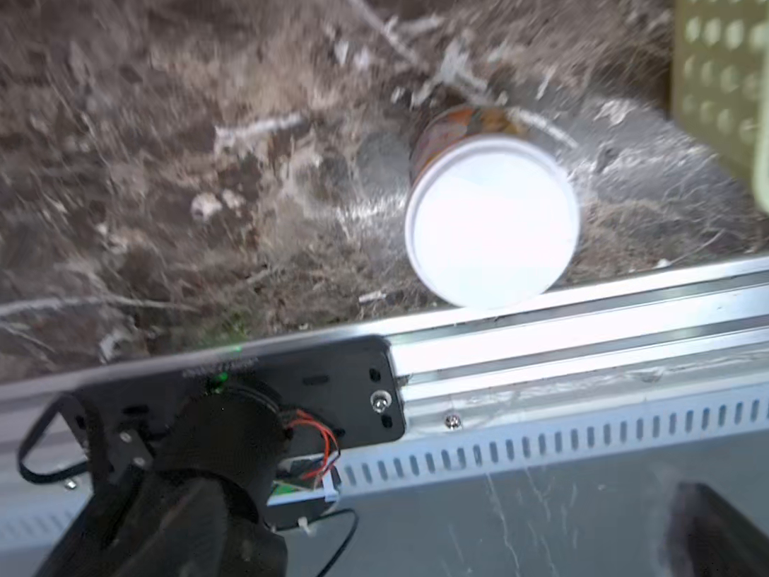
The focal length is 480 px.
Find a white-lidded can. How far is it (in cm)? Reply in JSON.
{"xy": [494, 216], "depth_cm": 17.7}
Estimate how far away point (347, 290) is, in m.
0.270
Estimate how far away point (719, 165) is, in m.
0.252
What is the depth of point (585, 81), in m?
0.232
